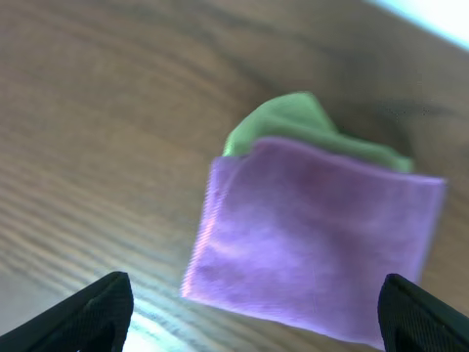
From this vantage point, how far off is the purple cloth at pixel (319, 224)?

21.0 cm

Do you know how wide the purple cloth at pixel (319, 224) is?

15.2 cm

